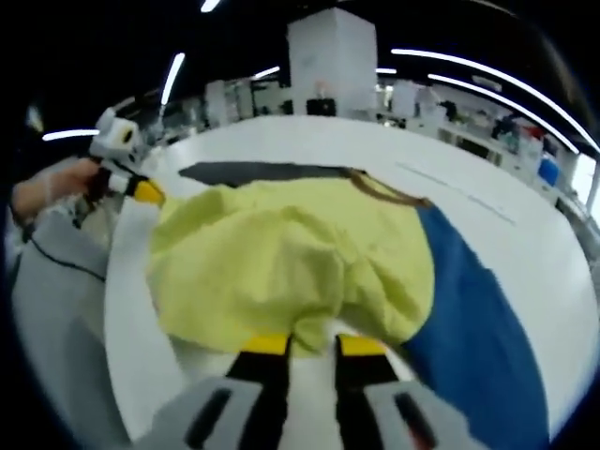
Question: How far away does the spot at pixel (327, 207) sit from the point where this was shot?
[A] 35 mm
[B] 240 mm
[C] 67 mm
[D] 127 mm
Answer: B

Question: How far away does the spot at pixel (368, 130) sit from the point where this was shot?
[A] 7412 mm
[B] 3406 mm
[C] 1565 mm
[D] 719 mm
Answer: D

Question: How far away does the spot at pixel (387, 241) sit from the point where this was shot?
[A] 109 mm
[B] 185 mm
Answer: B

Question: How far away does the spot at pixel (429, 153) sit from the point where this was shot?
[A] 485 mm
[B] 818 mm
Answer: A

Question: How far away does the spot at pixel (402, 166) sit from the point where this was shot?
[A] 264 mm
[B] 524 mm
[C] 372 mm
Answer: C

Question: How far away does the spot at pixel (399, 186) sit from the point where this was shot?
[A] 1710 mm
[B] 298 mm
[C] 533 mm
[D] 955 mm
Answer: B

